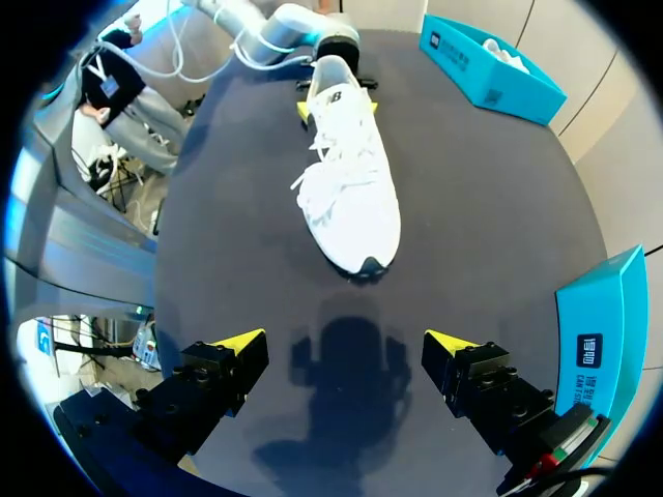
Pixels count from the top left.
[request] How much distance separates the camera from the shoe at (348,175), in cm? No need to be exact.
[reply] 20 centimeters
[request] How far is the point at (390,249) from me, looking through this camera, in cm? No need to be exact.
[reply] 20 centimeters
[request] Please tell me whether the point at (373,426) or the point at (230,272) is farther from the camera.
[reply] the point at (230,272)
[request] What distance separates the point at (418,330) from the camera, in cm? No need to be exact.
[reply] 23 centimeters
[request] So how far away from us is the point at (309,328) in this picture, in cm? No need to be exact.
[reply] 23 centimeters
[request] What's the distance from my viewpoint to the point at (171,344), in cm? No need to be exact.
[reply] 22 centimeters
[request] quick q: the point at (233,231) under 40 centimeters from the cam? Return a boolean.
[reply] true
